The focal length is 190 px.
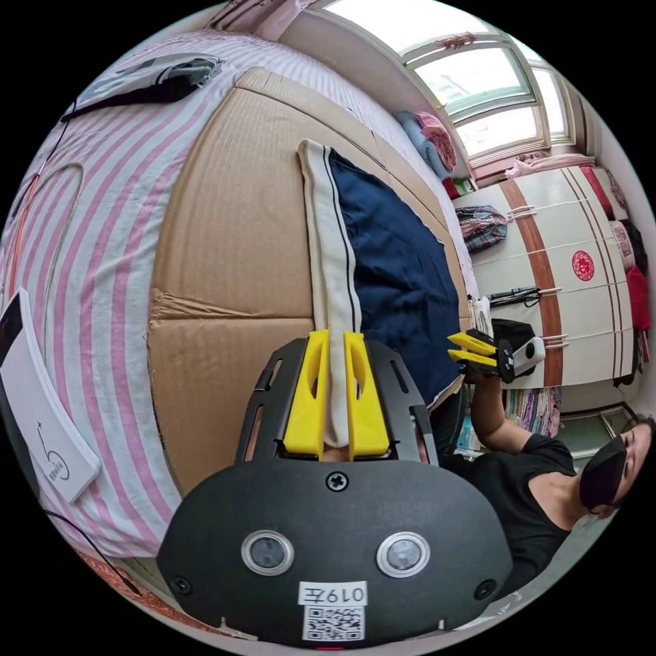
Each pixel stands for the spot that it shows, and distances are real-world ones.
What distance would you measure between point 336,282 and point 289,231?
6.49 inches

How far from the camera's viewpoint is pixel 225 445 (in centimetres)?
27.0

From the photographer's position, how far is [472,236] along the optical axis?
3.254m

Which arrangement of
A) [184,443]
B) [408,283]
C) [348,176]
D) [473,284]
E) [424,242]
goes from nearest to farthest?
[184,443] → [348,176] → [408,283] → [424,242] → [473,284]

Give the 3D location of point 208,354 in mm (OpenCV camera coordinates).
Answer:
(-203, 33, 278)

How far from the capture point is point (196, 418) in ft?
0.814

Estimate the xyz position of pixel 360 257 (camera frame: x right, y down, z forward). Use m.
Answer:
(0.083, -0.223, 0.529)

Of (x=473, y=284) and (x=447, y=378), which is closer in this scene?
(x=447, y=378)

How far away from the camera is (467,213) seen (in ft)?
10.503

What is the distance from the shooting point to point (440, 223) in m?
1.514

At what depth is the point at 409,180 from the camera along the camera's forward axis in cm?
114.7

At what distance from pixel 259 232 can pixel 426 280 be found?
0.812 metres

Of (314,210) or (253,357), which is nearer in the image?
(253,357)

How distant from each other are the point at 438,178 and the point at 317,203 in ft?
13.026

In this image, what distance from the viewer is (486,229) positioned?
2.982 meters

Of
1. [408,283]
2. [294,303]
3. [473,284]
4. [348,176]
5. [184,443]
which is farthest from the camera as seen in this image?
[473,284]

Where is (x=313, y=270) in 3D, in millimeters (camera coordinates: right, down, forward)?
(-42, -147, 427)

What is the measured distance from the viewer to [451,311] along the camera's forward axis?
3.731 ft

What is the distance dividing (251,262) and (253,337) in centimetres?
14.9

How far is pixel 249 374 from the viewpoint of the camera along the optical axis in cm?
32.0

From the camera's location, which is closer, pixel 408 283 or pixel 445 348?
pixel 408 283

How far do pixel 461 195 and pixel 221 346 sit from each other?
5.768m

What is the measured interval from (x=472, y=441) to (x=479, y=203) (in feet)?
17.820
